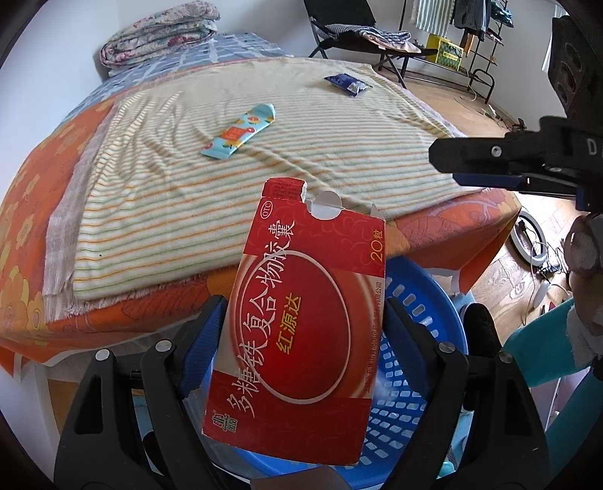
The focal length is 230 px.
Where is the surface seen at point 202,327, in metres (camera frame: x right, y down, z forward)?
(-0.039, 0.036, 0.080)

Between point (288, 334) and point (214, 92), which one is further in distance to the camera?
point (214, 92)

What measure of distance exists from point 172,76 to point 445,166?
1.859 ft

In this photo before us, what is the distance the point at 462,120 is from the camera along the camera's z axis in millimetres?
1205

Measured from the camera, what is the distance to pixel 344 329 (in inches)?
3.64

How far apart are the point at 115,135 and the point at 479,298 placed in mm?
852

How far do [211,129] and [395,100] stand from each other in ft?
1.08

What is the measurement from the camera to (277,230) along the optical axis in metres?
0.11

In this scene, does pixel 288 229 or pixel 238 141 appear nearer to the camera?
pixel 288 229

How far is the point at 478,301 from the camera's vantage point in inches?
18.59

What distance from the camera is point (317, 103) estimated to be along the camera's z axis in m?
0.29

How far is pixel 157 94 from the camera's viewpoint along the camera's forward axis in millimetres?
309

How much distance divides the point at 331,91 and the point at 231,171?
253 mm

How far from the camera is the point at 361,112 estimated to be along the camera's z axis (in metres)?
0.30

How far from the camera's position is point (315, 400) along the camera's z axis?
0.08m

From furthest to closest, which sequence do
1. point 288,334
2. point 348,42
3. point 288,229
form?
1. point 348,42
2. point 288,229
3. point 288,334

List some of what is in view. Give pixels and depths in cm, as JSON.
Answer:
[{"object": "light-blue tube", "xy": [237, 130], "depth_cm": 22.4}, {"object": "blue basket", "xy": [426, 302], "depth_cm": 22.4}, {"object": "striped blanket", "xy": [189, 196], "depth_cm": 17.9}, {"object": "bed", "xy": [453, 234], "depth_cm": 19.8}, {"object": "dark blue packet", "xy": [347, 83], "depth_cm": 32.9}, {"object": "red box", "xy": [305, 323], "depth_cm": 9.3}]

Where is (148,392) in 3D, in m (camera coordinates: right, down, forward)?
(-0.045, 0.045, 0.044)
